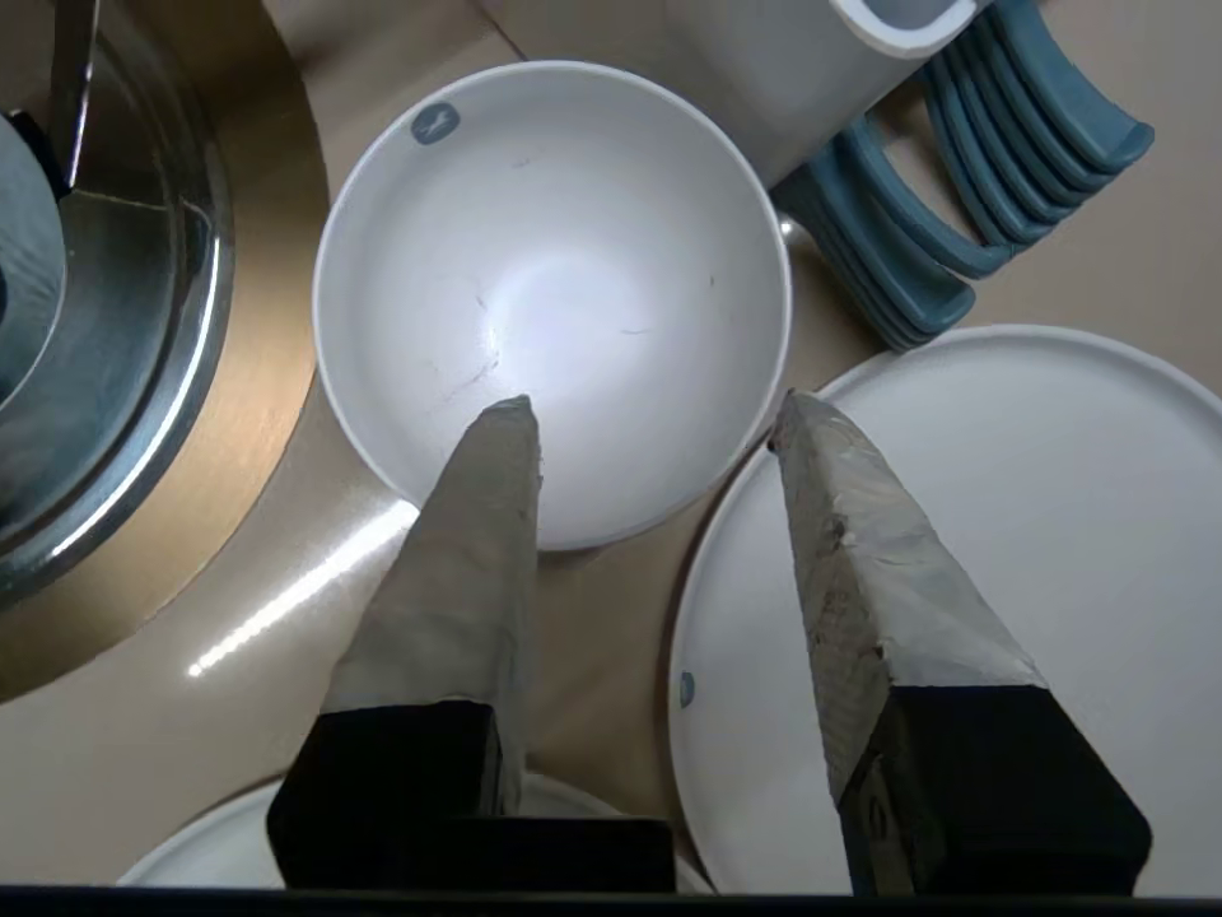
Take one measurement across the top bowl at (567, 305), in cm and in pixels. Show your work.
Actual size ≈ 11.3 cm
Endpoints: (324, 236), (783, 367)
Apparent size = √((783 - 324)² + (367 - 236)²) = 477 px
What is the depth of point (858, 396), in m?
0.272
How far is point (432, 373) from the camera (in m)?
0.223
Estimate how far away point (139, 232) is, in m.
0.258
